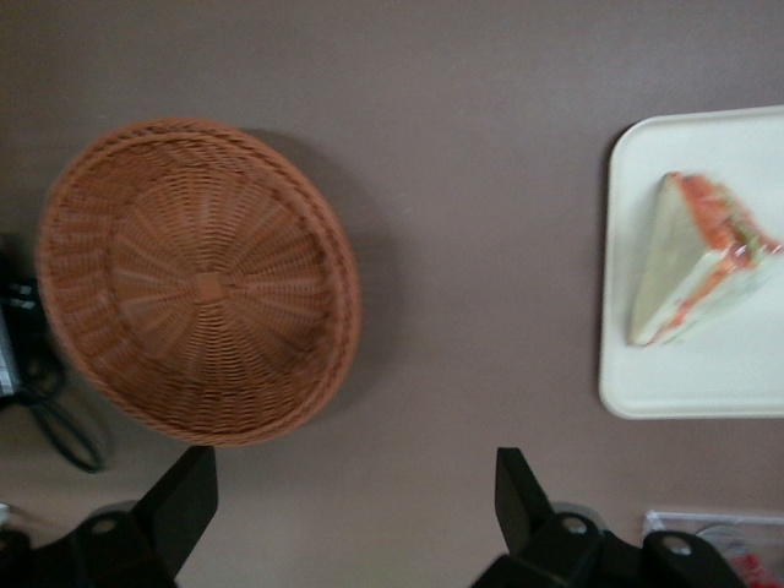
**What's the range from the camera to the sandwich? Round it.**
33 centimetres

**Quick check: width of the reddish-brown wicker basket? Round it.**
29 centimetres

